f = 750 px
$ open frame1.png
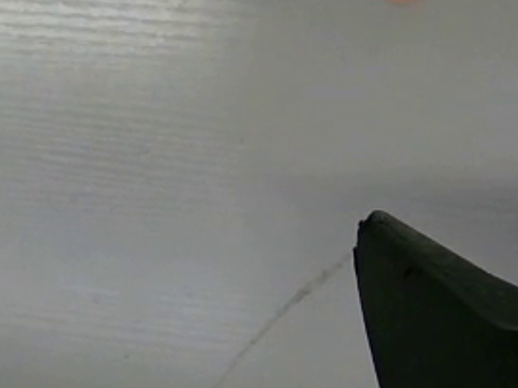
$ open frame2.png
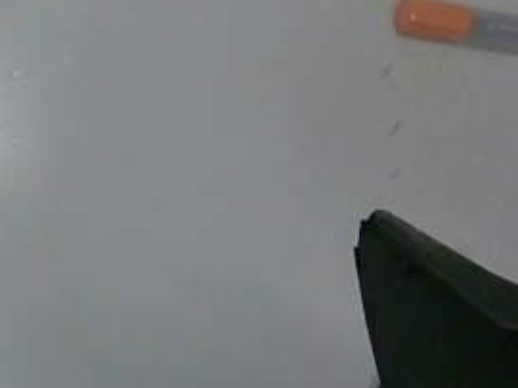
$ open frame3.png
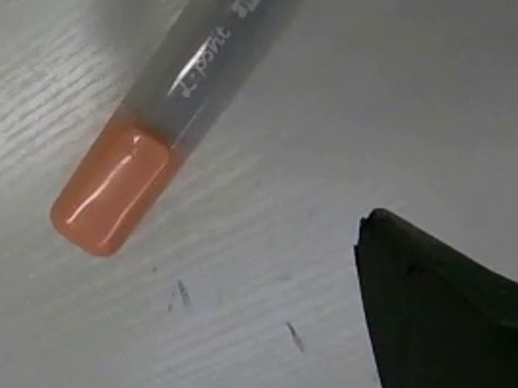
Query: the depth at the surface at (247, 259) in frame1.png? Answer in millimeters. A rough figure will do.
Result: 315 millimetres
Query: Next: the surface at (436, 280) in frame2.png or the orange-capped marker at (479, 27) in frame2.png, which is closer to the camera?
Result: the surface at (436, 280) in frame2.png
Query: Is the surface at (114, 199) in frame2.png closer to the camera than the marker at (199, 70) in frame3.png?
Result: no
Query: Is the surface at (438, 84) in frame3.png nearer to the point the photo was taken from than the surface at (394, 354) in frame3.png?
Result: no
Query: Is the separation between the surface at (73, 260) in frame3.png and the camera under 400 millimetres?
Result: yes
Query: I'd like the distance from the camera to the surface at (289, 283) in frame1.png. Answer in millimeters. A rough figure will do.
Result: 315 millimetres
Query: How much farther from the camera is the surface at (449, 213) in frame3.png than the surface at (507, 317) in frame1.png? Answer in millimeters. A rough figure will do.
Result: 120 millimetres
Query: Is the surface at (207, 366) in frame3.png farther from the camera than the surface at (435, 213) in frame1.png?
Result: no
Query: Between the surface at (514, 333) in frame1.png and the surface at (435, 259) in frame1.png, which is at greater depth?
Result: the surface at (435, 259) in frame1.png
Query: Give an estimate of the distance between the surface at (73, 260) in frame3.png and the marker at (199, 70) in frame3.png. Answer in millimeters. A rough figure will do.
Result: 78 millimetres
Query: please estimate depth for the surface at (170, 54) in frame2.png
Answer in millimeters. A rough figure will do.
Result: 455 millimetres
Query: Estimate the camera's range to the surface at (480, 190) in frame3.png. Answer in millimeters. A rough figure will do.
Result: 212 millimetres
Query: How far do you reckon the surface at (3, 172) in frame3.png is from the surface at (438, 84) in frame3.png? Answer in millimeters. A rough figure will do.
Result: 127 millimetres
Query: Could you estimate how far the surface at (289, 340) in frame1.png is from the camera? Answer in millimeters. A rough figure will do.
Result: 320 millimetres
